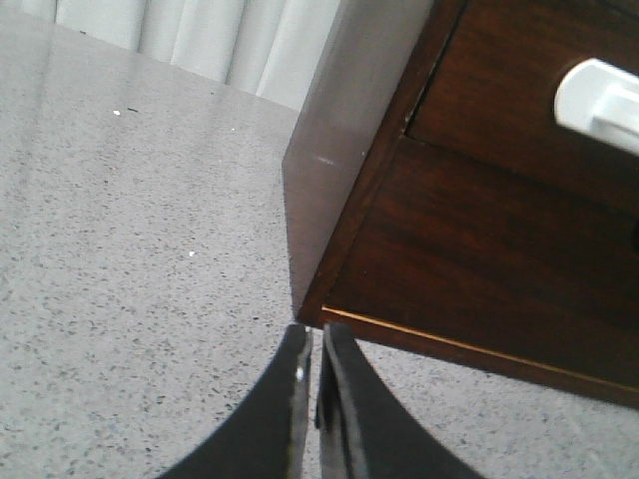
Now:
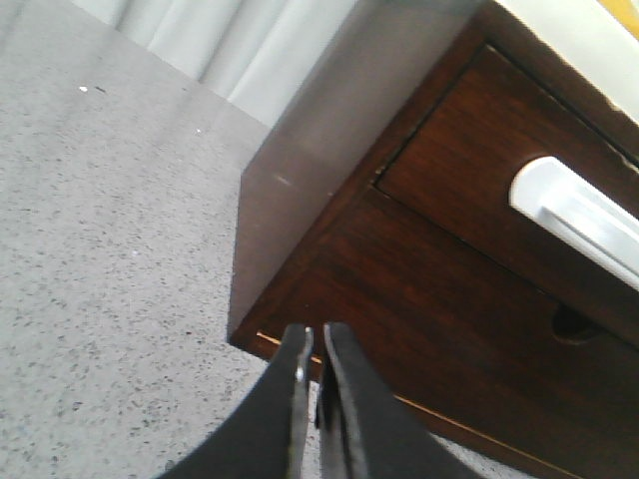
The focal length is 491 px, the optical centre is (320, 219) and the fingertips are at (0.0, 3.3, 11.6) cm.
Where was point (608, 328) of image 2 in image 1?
out of view
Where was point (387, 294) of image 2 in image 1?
[445, 245]
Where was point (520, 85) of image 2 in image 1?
out of view
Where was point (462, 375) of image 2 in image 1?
[541, 315]
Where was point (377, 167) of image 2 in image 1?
[405, 114]
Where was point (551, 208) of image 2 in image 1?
[604, 116]
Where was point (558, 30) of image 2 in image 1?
out of view
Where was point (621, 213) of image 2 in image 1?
out of view
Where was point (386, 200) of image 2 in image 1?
[422, 147]
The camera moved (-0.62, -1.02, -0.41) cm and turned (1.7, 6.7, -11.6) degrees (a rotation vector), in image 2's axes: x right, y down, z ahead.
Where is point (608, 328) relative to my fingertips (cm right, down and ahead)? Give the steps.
Match in image 1: out of view, so can't triangulate
Estimated depth ~ 29.0 cm
Right of the camera ~ 16.8 cm
Down from the camera ~ 6.4 cm
From the fingertips = (right, down, depth) - fingertips = (16.8, 6.4, 29.0) - (0.0, 3.3, 11.6) = (16.8, 3.1, 17.4) cm
Between the fingers? no
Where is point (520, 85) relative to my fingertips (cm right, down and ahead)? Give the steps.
Match in image 1: out of view, so can't triangulate
Estimated depth ~ 22.8 cm
Right of the camera = (x - centre x) * depth / focal length = (520 - 320) * 22.8 / 491 = 9.3 cm
Down from the camera = (y - centre y) * depth / focal length = (85 - 219) * 22.8 / 491 = -6.2 cm
From the fingertips = (right, down, depth) - fingertips = (9.3, -6.2, 22.8) - (0.0, 3.3, 11.6) = (9.3, -9.5, 11.2) cm
Between the fingers? no
